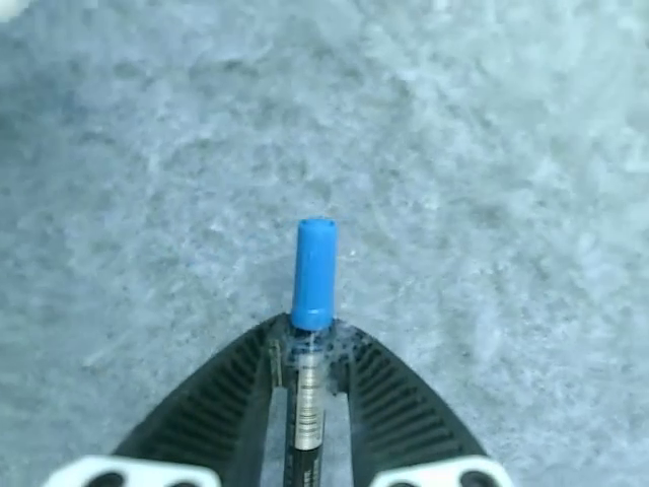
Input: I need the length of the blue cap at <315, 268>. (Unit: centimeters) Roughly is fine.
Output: Around 3 centimeters, longest side.
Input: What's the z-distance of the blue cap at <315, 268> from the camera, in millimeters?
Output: About 113 millimeters.
